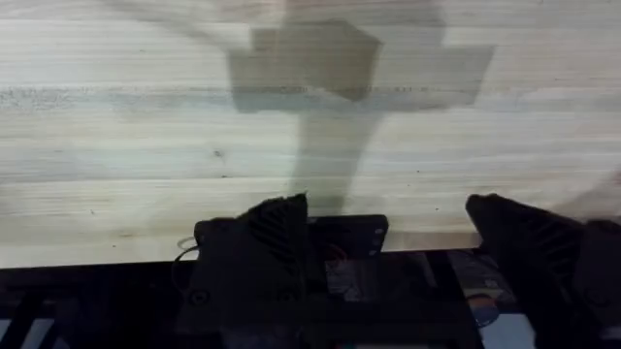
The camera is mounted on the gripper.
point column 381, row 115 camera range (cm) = 28.4
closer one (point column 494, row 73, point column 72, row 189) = point column 494, row 73
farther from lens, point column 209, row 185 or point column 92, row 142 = point column 209, row 185
